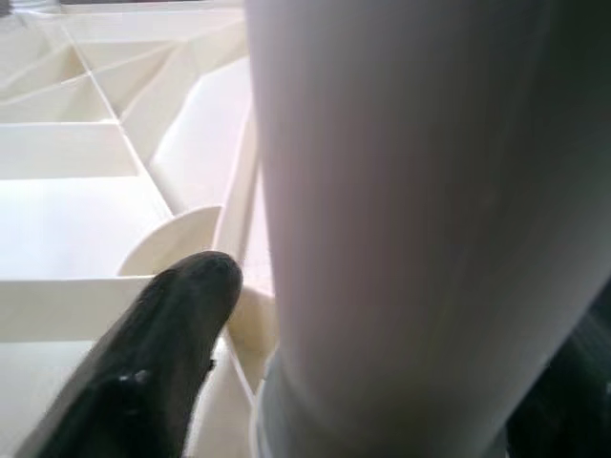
If I'm looking through this camera, how far away is the surface at x=23, y=118?
(a) 11.1 centimeters
(b) 23.0 centimeters
(c) 5.3 centimeters
(b) 23.0 centimeters
How long would a straight line from the surface at x=504, y=218 to the surface at x=40, y=196 be?
(a) 86.8 centimeters
(b) 21.1 centimeters
(c) 42.8 centimeters
(b) 21.1 centimeters
How far back from the lens is the surface at x=563, y=224?
(a) 4.0 centimeters
(b) 2.3 centimeters
(c) 11.3 centimeters
(d) 6.7 centimeters
(a) 4.0 centimeters
I need to know which of the surface at x=137, y=331 and the surface at x=40, y=196 is farther from the camera.
(a) the surface at x=40, y=196
(b) the surface at x=137, y=331
(a) the surface at x=40, y=196
How far apart, point to point, are the surface at x=108, y=345 and the surface at x=23, y=118?
(a) 5.3 centimeters
(b) 48.8 centimeters
(c) 11.1 centimeters
(d) 23.2 centimeters
(d) 23.2 centimeters
How far away from the viewer does the surface at x=44, y=107 sit?
(a) 24.1 centimeters
(b) 51.3 centimeters
(a) 24.1 centimeters
Say which is more distant from the camera: the surface at x=108, y=345 or the surface at x=504, y=218.
(a) the surface at x=504, y=218
(b) the surface at x=108, y=345
(b) the surface at x=108, y=345
